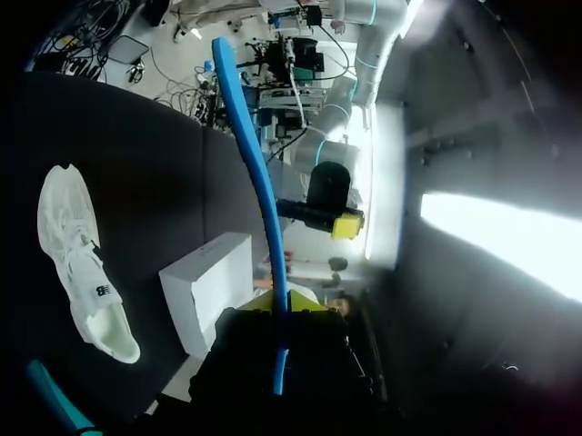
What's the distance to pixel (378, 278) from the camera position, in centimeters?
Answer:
471.9 cm
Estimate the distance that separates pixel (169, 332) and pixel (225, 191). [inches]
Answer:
20.3 in
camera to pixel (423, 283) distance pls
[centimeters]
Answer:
291.3 cm
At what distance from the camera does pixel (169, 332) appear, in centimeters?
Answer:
37.2 cm
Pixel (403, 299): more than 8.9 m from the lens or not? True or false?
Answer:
false
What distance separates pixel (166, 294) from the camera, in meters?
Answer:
0.374 m
